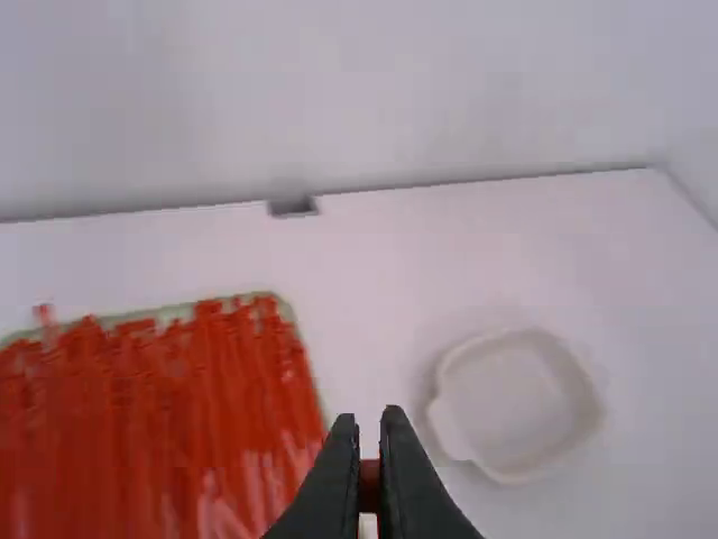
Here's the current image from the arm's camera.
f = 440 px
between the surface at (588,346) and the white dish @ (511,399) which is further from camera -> the surface at (588,346)
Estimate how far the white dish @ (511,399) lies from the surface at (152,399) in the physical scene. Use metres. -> 0.367 m
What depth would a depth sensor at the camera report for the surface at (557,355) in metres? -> 0.518 m
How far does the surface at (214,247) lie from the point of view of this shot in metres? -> 0.487 m
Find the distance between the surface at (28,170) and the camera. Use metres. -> 0.418 m
